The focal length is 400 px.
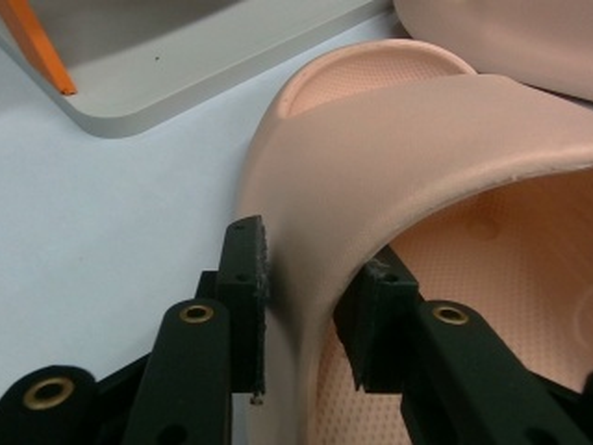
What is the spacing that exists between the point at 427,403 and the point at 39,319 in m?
0.122

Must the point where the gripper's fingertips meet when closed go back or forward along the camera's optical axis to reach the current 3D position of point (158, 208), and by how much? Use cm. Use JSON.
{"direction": "forward", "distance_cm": 4.6}

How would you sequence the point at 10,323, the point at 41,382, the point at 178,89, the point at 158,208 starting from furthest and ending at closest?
the point at 178,89, the point at 158,208, the point at 10,323, the point at 41,382

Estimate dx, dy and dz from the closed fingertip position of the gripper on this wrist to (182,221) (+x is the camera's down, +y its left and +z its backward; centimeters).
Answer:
(-0.8, 4.6, -4.3)

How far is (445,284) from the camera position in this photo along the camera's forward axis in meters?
0.151

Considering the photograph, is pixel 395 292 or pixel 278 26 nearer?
pixel 395 292

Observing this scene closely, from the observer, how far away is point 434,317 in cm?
7.1

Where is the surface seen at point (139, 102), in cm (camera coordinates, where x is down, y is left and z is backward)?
(-5.6, 7.4, -18.3)

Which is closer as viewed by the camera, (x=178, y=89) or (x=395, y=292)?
(x=395, y=292)

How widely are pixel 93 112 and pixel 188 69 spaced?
55mm

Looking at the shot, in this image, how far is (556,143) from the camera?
0.077m

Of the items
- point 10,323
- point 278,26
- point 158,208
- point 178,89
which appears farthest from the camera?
point 278,26

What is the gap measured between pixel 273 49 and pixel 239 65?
2.5 cm

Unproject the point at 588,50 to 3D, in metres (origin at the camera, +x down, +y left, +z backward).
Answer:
(-0.088, -0.148, -0.217)

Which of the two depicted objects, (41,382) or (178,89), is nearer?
(41,382)

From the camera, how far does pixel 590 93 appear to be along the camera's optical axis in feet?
0.747

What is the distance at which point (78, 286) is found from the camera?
0.444 feet

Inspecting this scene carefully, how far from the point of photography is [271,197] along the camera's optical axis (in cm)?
12.4

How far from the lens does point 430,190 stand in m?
0.077

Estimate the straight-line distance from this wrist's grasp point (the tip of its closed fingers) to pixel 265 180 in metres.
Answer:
0.032

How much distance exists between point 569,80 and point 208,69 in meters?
0.194

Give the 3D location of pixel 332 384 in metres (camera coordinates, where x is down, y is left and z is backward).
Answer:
(0.041, -0.009, -0.103)

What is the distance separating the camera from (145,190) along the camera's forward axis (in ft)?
0.543

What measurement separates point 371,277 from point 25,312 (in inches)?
4.67

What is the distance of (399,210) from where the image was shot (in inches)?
3.04

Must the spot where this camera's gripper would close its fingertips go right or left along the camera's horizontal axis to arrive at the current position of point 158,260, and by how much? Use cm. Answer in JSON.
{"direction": "left", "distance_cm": 5.1}

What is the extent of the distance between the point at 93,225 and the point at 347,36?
194mm
